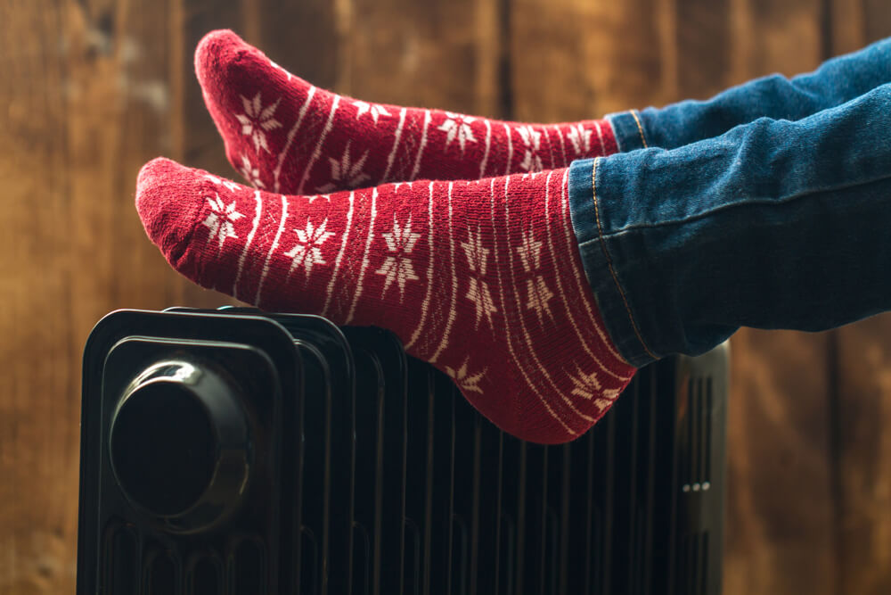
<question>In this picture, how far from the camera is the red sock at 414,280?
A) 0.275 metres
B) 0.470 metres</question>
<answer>B)</answer>
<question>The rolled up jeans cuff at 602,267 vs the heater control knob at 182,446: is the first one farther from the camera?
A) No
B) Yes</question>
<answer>B)</answer>
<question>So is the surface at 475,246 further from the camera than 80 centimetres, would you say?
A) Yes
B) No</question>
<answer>B)</answer>
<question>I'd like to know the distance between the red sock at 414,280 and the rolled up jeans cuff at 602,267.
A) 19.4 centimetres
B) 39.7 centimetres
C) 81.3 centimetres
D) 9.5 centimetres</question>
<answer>D)</answer>
